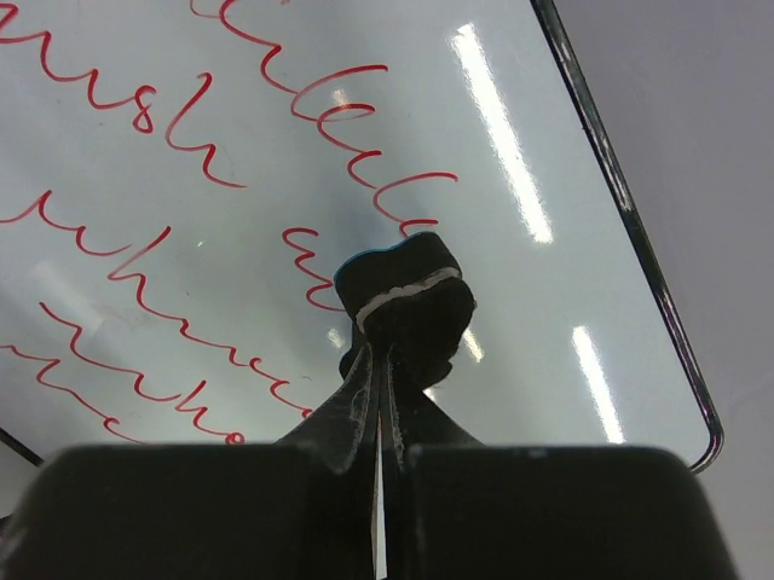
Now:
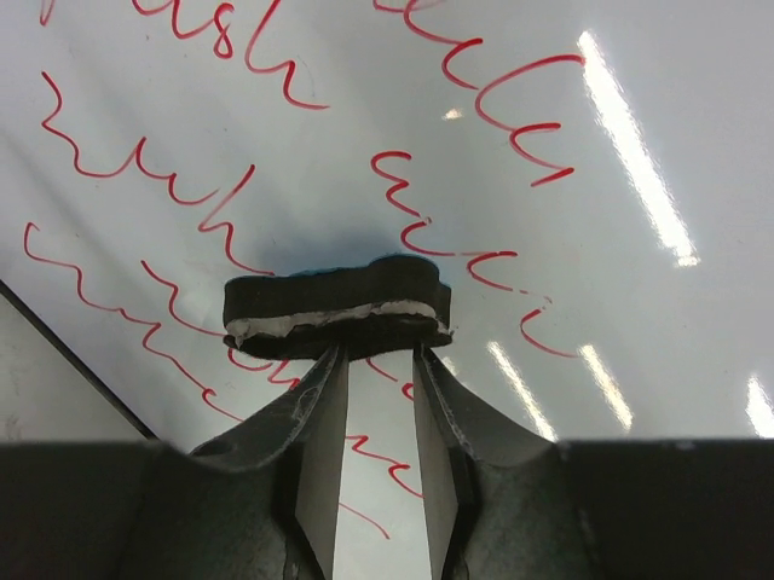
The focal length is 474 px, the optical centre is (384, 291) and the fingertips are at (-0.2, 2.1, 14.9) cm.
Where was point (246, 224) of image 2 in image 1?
[158, 275]
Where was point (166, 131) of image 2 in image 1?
[76, 187]
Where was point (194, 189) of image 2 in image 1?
[105, 242]
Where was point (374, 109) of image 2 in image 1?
[287, 193]
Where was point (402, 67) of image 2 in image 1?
[313, 163]
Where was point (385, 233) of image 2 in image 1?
[292, 291]
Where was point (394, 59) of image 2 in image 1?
[307, 156]
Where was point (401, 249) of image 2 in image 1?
[307, 305]
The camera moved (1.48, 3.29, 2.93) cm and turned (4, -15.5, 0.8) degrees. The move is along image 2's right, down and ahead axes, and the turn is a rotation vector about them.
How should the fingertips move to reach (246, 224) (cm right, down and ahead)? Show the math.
Match in image 1: (158, 275)
Lens distortion: small
With the camera's turn undone = (158, 275) rotated by (-4, 15.5, -0.8) degrees = (301, 310)
Parallax in y = 310 - 224 = 86 px
Pixels from centre = 310 - 291 = 19 px
Depth = (focal length * move down - pixels from centre * move ahead) / parallax = (474 * 3.29 - 19 * 2.93) / 86 = (1559.46 - 55.67) / 86 = 1503.79 / 86 = 17.5 cm
Right of the camera = (x - centre x) * depth / focal length = (246 - 384) * 17.5 / 474 = -5.1 cm
Down from the camera = (y - centre y) * depth / focal length = (224 - 291) * 17.5 / 474 = -2.5 cm
Offset = (right, down, depth) - fingertips = (-5.1, -2.5, 17.5) - (-0.2, 2.1, 14.9) = (-4.9, -4.6, 2.6) cm
Between the fingers? no
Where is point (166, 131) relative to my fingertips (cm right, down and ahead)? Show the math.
Match in image 1: (76, 187)
Lens distortion: small
With the camera's turn undone = (76, 187) rotated by (-4, 15.5, -0.8) degrees = (236, 235)
Parallax in y = 235 - 131 = 104 px
Pixels from centre = 235 - 291 = -56 px
Depth = (focal length * move down - pixels from centre * move ahead) / parallax = (474 * 3.29 - (-56) * 2.93) / 104 = (1559.46 - (-164.08)) / 104 = 1723.54 / 104 = 16.6 cm
Right of the camera = (x - centre x) * depth / focal length = (166 - 384) * 16.6 / 474 = -7.6 cm
Down from the camera = (y - centre y) * depth / focal length = (131 - 291) * 16.6 / 474 = -5.6 cm
Offset = (right, down, depth) - fingertips = (-7.6, -5.6, 16.6) - (-0.2, 2.1, 14.9) = (-7.4, -7.7, 1.7) cm
Between the fingers? no
